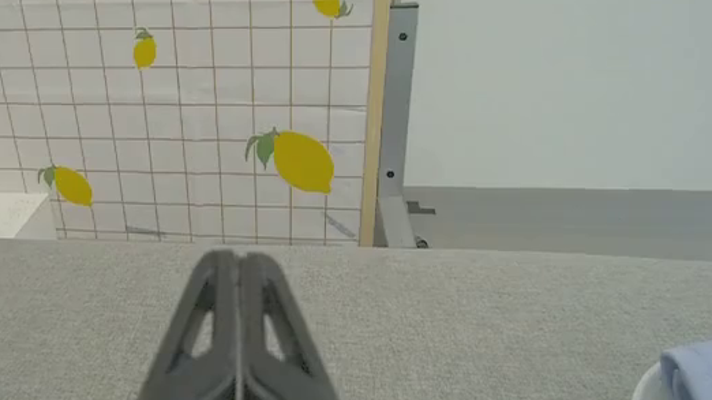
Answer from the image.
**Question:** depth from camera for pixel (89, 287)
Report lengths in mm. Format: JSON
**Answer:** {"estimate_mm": 368}

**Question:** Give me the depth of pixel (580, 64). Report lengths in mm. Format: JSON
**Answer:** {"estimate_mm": 1042}

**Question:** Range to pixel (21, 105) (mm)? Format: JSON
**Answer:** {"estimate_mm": 866}

